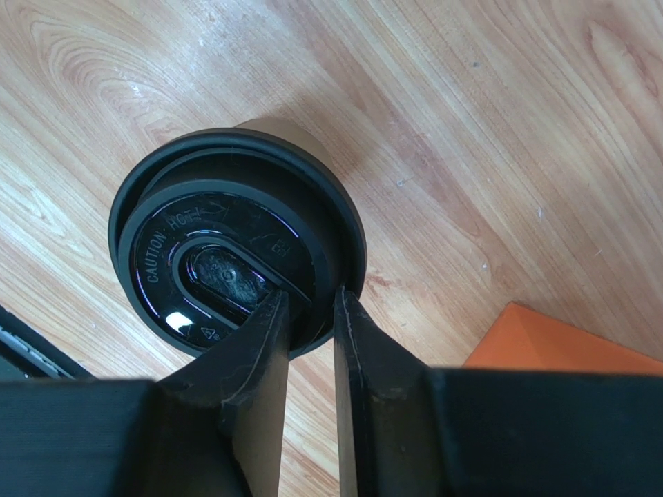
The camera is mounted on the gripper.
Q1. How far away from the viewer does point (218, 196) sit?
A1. 0.133 m.

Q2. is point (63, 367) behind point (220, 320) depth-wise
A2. Yes.

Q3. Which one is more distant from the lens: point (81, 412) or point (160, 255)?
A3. Point (160, 255).

